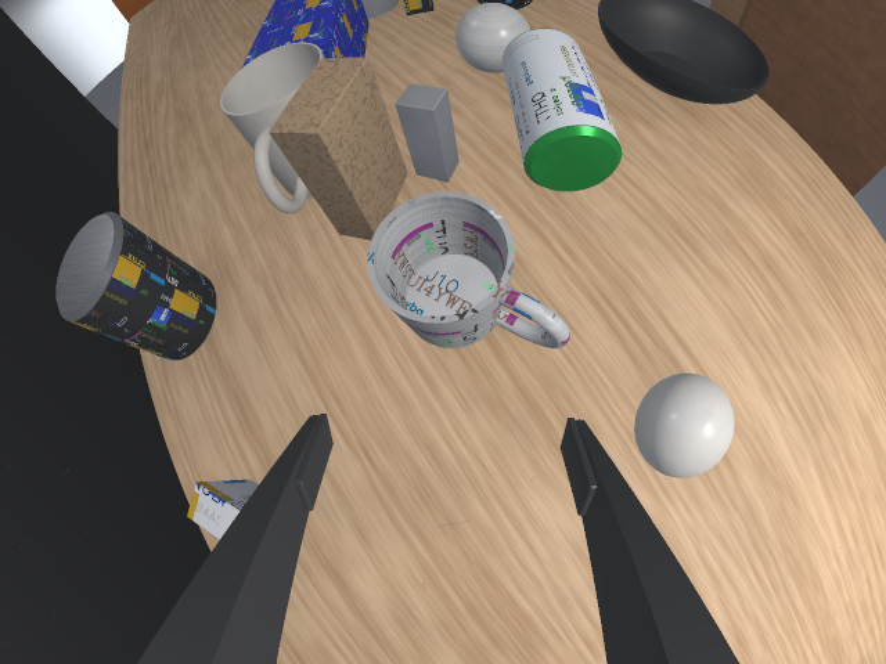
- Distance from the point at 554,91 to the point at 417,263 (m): 0.142 m
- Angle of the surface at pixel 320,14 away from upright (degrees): 90 deg
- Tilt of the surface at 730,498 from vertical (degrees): 90 deg
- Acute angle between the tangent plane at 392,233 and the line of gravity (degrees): 4 deg
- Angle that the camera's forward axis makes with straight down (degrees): 18 deg
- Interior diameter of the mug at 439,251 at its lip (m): 0.066 m
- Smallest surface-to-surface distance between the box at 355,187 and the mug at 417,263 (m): 0.032 m
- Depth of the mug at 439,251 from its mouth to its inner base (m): 0.058 m
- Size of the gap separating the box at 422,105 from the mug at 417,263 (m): 0.055 m
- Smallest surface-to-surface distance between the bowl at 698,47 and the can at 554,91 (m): 0.032 m
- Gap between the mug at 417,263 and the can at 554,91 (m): 0.058 m
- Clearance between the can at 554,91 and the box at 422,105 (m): 0.043 m
